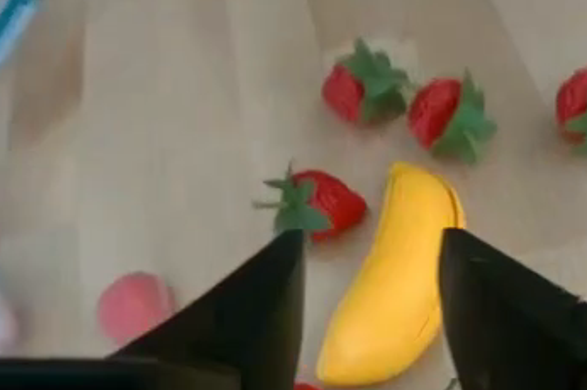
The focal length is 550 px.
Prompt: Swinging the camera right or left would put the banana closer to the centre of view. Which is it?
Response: Right.

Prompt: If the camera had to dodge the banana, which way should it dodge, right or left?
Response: Left.

